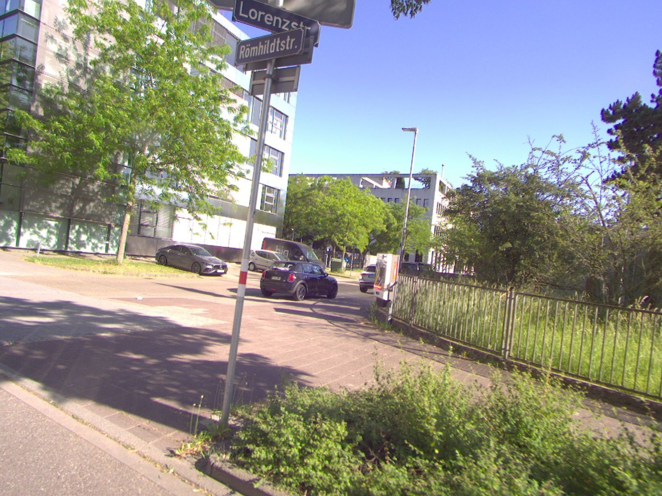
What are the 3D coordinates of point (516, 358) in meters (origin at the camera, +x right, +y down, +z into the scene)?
(2.92, 1.67, 6.42)

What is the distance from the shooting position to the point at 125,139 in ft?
63.7

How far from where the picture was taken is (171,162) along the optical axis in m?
20.5

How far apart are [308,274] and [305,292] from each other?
0.70 m

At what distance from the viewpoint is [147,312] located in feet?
27.5

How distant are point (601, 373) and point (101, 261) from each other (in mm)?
20449

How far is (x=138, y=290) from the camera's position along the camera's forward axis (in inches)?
504

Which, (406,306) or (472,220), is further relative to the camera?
(472,220)

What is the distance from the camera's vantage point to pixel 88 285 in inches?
495

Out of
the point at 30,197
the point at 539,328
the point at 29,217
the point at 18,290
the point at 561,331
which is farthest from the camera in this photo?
the point at 29,217

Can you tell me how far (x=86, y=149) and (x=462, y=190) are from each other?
14.9 m

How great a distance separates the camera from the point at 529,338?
689 centimetres

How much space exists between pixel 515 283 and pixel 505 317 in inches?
311

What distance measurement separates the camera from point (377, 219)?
128ft

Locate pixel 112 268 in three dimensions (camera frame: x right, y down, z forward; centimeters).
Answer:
(-972, 87, 1802)

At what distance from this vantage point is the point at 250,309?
10.3 meters

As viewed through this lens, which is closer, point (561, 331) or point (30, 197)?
point (561, 331)

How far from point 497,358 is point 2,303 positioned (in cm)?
908

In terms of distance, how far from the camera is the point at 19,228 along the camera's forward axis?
753 inches

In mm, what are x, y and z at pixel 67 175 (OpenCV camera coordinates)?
(-13362, -3544, 20627)

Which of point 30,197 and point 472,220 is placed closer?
point 472,220

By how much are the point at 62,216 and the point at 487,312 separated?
21.2 m

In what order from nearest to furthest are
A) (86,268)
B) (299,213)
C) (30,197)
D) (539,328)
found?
(539,328) < (86,268) < (30,197) < (299,213)
